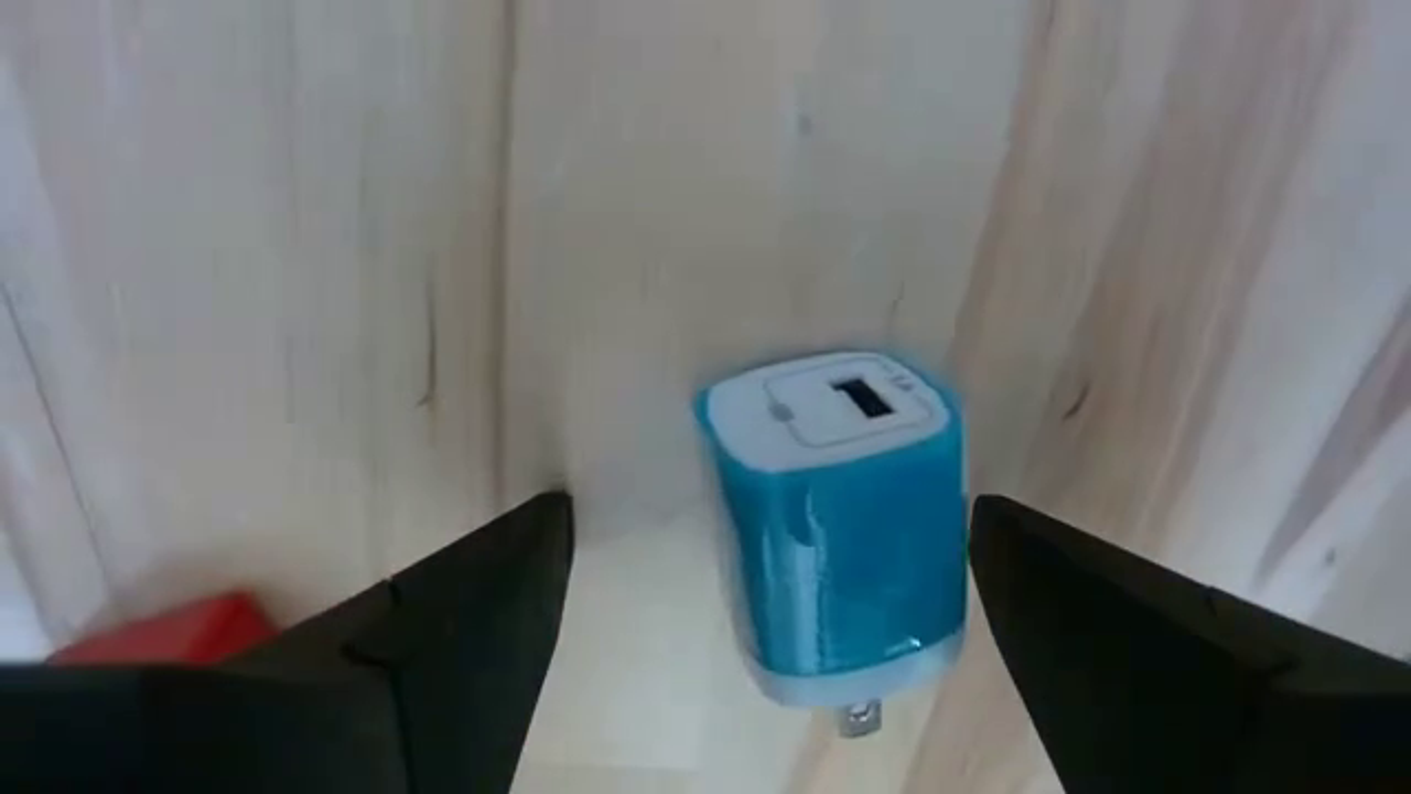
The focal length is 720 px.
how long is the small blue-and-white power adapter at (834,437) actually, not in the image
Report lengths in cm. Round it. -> 4 centimetres.
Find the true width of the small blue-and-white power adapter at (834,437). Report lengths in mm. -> That'd be about 29 millimetres.
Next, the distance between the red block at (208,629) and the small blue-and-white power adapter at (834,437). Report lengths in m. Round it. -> Estimated: 0.09 metres.
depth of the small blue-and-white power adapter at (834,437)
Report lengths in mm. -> 83 millimetres or so.
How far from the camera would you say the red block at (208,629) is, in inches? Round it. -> Depth: 4 inches.
